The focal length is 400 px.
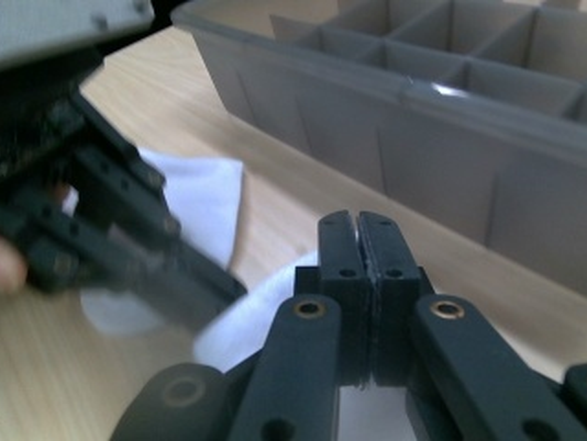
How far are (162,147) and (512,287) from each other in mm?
254

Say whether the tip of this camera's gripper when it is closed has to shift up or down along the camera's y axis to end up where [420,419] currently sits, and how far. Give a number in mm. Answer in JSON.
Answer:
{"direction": "down", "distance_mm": 28}

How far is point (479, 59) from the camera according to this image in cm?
20.2

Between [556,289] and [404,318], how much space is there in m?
0.119

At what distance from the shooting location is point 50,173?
16.0cm

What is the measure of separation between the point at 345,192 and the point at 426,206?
0.166 feet

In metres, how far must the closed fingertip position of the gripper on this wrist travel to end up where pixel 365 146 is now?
0.097

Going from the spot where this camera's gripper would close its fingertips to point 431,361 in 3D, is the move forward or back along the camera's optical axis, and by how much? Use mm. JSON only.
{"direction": "back", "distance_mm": 48}

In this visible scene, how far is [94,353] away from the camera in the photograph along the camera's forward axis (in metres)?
0.192

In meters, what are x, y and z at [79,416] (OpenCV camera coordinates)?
(-0.089, 0.082, 0.172)

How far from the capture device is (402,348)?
0.079 meters

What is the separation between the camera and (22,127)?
0.491 feet

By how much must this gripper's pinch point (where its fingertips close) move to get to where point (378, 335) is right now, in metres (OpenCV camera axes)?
(0.001, 0.016, -0.033)

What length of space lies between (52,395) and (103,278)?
0.256ft

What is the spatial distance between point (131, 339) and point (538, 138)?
0.613ft

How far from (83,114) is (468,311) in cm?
16.5

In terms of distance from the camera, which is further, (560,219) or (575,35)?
(575,35)

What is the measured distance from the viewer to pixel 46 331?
20.9 cm

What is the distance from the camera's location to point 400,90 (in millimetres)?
143

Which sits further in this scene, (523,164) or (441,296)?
(523,164)

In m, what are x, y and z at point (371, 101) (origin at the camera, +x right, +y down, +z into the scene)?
(0.034, -0.051, 0.169)

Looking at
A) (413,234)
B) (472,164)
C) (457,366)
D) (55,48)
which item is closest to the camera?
(457,366)

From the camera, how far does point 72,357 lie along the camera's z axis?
0.635ft

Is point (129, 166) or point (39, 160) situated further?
point (129, 166)

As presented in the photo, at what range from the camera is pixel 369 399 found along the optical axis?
0.133 metres

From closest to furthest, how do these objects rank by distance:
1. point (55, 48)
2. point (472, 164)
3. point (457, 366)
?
point (457, 366) < point (55, 48) < point (472, 164)

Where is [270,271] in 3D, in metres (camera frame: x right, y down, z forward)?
(-0.011, 0.025, 0.201)
